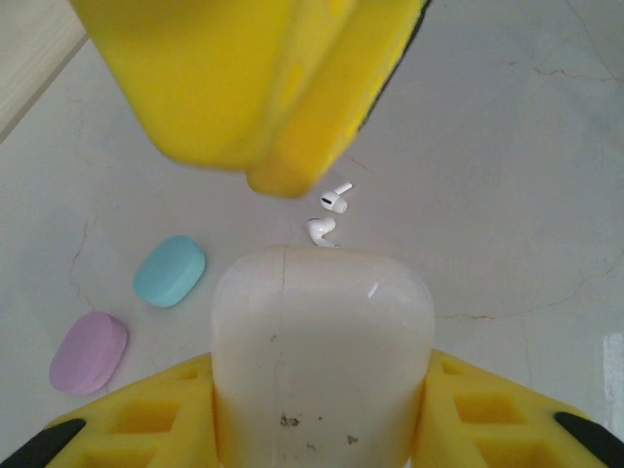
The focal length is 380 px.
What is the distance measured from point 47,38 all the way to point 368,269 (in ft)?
2.26

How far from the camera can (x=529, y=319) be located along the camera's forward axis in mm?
241

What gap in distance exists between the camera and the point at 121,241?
35.6 cm

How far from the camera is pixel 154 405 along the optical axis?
0.223 ft

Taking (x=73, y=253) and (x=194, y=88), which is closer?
(x=194, y=88)

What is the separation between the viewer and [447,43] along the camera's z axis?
1.276 ft

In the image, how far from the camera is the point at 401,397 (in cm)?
6.9

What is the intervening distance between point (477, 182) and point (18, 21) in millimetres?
622

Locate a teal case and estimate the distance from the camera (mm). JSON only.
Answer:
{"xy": [170, 270], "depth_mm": 295}

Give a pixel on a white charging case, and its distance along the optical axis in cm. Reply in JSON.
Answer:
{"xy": [322, 332], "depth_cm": 6.6}

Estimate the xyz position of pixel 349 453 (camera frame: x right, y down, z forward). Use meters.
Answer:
(0.007, 0.041, 0.070)

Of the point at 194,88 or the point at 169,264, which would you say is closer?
the point at 194,88

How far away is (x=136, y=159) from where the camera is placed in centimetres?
41.1

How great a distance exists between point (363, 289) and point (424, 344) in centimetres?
1.6

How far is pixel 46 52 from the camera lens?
55.4cm

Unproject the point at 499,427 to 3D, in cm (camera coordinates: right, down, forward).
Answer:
(2.9, 3.0, 5.8)

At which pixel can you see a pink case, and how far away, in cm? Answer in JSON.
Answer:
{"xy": [89, 351], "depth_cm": 27.5}

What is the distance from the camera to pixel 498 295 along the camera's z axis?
25.2 cm

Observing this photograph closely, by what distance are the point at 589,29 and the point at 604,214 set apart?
204 millimetres

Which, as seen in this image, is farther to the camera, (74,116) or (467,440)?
(74,116)
